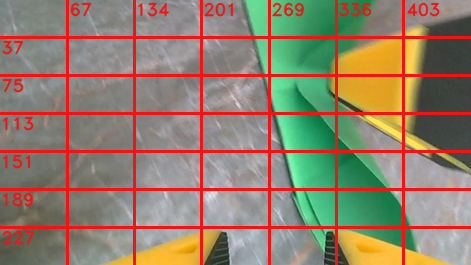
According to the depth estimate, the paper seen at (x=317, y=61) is 171 mm from the camera.
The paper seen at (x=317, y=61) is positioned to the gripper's right.
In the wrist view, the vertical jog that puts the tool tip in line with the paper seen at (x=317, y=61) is 21 mm up.
